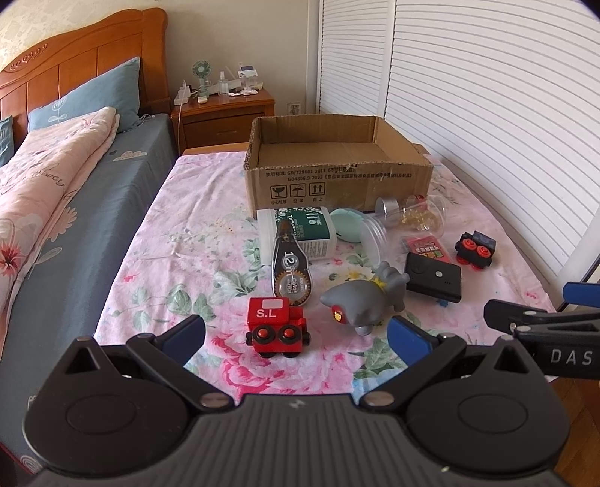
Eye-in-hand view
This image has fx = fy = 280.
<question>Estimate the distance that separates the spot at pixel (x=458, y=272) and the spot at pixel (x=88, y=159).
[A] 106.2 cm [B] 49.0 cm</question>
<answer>A</answer>
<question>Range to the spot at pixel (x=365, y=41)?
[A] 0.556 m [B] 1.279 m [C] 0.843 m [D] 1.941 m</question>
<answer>C</answer>
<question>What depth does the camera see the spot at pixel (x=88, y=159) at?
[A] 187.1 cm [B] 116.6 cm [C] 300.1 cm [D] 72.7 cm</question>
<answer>D</answer>
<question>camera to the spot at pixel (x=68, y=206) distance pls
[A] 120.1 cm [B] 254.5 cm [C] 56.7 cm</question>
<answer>C</answer>
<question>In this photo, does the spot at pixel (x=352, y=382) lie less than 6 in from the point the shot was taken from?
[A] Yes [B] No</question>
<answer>B</answer>
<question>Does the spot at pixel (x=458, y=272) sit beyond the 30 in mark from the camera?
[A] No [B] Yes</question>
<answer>A</answer>
